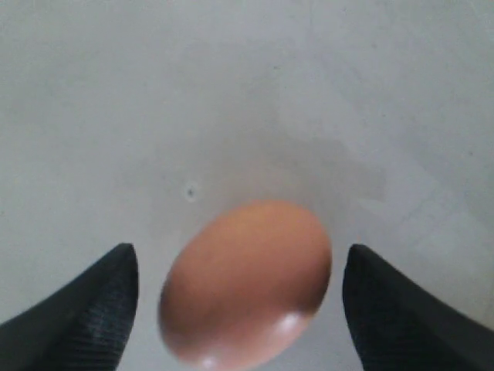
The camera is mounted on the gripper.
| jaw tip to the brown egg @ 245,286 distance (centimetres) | 1.6 |
